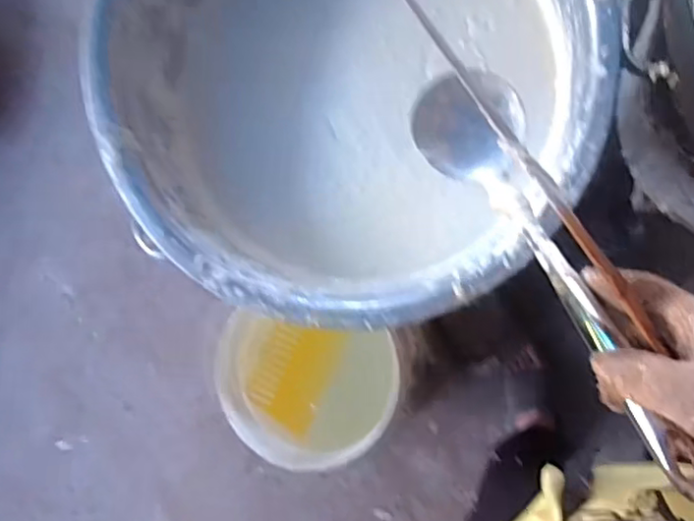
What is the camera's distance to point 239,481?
1.425 m

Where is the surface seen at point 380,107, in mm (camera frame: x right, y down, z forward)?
(43, -185, 747)

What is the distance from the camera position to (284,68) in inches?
30.50

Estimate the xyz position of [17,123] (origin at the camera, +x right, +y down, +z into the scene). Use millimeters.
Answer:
(-751, -325, 1557)

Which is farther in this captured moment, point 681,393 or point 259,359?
point 259,359

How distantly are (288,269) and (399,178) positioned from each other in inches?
6.58

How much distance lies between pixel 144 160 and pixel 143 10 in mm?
176

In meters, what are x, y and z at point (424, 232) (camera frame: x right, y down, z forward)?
(0.092, -0.034, 0.725)

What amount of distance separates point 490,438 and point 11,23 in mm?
1440

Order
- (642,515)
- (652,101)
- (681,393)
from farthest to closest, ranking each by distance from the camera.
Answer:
(652,101) → (642,515) → (681,393)

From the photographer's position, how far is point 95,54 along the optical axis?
2.322 feet

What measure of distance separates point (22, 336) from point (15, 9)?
0.770 metres

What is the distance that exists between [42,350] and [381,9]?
1165mm

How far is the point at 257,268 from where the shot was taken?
0.731 meters

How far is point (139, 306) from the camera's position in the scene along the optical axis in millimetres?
1464

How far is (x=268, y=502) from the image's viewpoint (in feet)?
4.679

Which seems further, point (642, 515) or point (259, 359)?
point (259, 359)

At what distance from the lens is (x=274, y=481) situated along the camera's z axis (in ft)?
4.632

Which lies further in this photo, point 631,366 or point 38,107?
point 38,107

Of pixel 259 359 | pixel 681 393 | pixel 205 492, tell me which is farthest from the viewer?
pixel 205 492

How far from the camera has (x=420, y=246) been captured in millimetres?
723

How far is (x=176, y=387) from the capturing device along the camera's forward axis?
1.452 meters

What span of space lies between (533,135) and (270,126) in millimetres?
315
